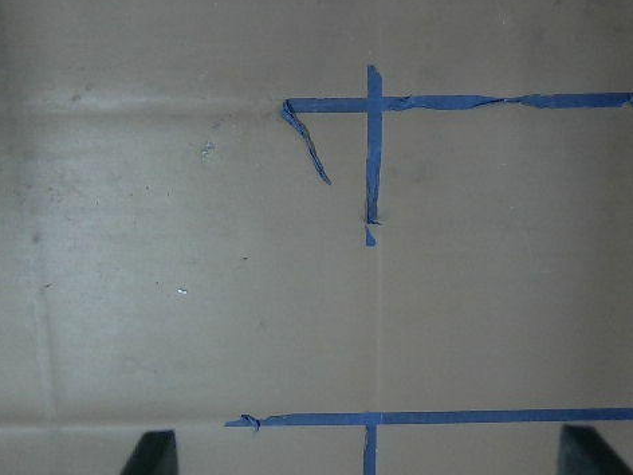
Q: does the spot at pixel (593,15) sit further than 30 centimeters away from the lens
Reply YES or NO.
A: YES
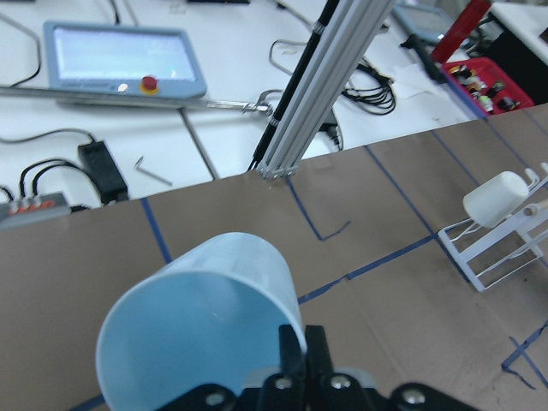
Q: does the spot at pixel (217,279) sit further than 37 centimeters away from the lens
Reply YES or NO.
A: NO
